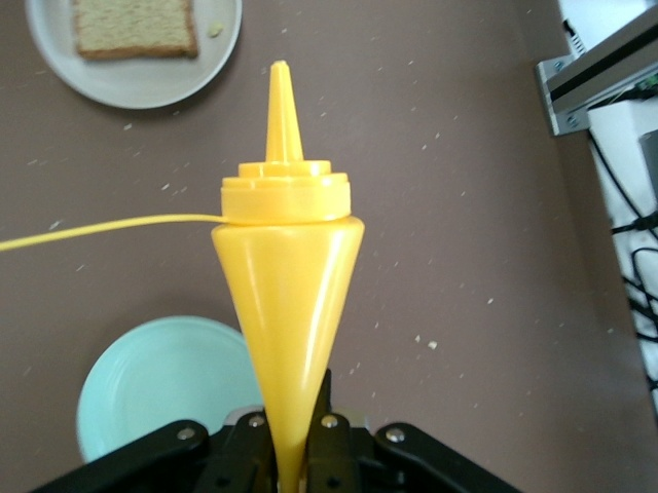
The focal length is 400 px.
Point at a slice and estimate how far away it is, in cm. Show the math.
Pixel: (113, 28)
Edges: (75, 29), (194, 29)
Apparent size = 194 − 75 = 119 px
True size ≈ 11.2 cm
Distance from the camera = focal length × true size ÷ apparent size = 400 × 11.2 ÷ 119 = 37.6 cm
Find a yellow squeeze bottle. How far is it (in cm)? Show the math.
Pixel: (289, 240)
Edges: (220, 261), (346, 293)
Apparent size = √((346 − 220)² + (293 − 261)²) = 130 px
True size ≈ 3.6 cm
Distance from the camera = focal length × true size ÷ apparent size = 400 × 3.6 ÷ 130 = 11.1 cm
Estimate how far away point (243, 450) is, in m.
0.102
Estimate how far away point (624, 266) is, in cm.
43.0
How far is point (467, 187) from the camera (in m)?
0.420
